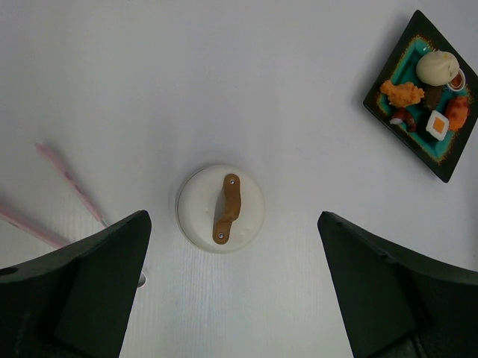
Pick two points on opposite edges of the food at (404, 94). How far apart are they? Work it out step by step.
Actual size ≈ 6.1 cm
Edges: (382, 92), (423, 97)
Size in pixels = √((423 - 382)² + (97 - 92)²) = 41 px
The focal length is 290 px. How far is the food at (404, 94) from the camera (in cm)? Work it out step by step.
Depth = focal length × actual size / size in pixels = 290 × 6.1 / 41 = 43.1 cm
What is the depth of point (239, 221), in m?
0.344
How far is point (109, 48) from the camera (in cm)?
33.0
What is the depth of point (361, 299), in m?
0.102
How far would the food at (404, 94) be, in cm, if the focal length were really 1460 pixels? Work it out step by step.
Depth = focal length × actual size / size in pixels = 1460 × 6.1 / 41 = 217.2 cm
